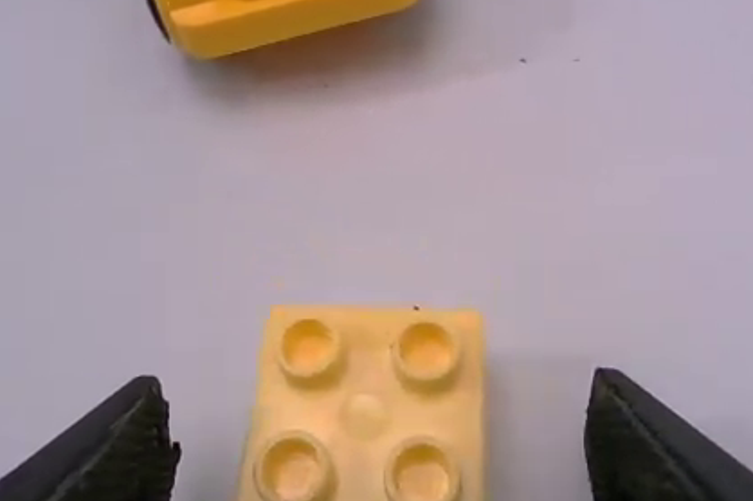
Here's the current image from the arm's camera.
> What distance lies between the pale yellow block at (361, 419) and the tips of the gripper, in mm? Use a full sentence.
Measured at the fingertips, my distance to the pale yellow block at (361, 419) is 3 mm.
